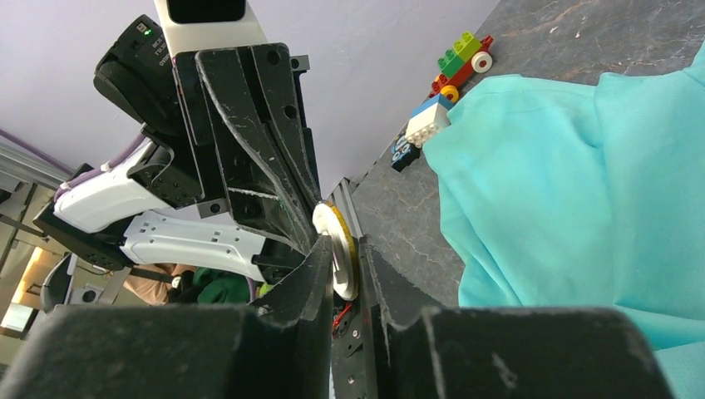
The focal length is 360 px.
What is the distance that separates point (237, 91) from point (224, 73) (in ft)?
0.038

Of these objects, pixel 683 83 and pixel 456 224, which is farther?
pixel 456 224

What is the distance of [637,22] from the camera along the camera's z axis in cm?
34.1

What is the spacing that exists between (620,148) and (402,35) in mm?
497

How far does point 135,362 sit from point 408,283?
2.84 inches

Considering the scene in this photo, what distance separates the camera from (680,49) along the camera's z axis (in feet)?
0.963

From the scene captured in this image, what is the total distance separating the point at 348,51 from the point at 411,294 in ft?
2.112

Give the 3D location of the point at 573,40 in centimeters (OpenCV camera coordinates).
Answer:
(25.1, -18.1, 40.2)

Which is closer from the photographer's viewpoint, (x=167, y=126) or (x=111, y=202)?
(x=167, y=126)

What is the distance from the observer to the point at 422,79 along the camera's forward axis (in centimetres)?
69.8

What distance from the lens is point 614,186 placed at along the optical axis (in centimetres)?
24.2

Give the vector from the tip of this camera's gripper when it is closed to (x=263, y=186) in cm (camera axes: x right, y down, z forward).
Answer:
(-4.7, -2.5, 5.4)

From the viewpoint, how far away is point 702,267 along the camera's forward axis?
204 millimetres

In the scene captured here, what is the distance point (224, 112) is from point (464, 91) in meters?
0.443

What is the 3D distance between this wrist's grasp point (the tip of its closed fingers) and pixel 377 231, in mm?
411

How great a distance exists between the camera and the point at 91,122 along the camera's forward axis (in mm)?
648

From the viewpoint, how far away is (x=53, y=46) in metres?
0.579

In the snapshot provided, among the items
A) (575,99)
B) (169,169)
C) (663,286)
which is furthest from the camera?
(575,99)

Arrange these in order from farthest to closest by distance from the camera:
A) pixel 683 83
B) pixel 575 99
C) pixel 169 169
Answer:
pixel 575 99
pixel 169 169
pixel 683 83

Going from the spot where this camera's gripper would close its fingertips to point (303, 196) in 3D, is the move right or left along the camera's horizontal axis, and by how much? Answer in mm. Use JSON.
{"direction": "left", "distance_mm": 21}

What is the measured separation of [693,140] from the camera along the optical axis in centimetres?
22.7

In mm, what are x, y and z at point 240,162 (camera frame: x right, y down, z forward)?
(-64, -22, 209)

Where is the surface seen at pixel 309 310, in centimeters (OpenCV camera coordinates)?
(-0.8, 2.3, 7.4)

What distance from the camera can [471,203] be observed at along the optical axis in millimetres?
376

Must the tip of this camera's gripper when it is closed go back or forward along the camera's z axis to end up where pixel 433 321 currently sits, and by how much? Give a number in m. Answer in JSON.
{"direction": "back", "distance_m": 0.114}

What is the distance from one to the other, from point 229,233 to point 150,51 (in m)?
0.269

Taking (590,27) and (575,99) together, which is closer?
(575,99)
